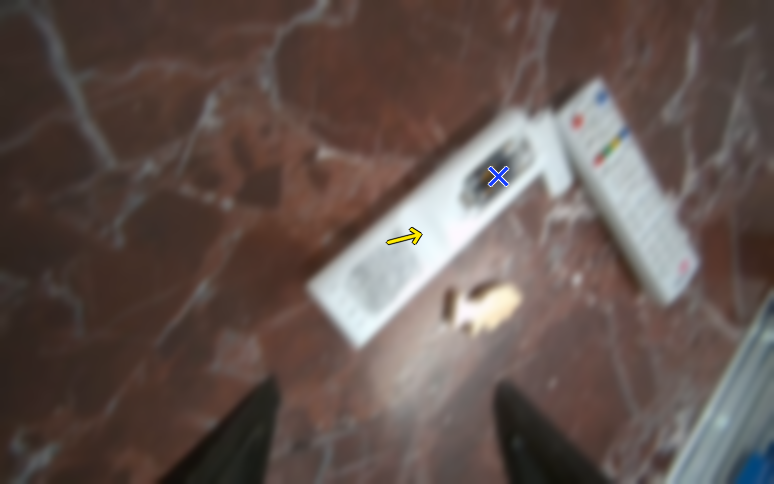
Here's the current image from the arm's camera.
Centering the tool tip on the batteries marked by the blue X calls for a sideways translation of 78 mm right.
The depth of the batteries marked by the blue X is 183 mm.
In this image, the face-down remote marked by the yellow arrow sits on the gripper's right.
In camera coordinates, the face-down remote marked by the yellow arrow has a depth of 169 mm.
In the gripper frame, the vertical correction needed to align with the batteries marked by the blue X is 42 mm up.
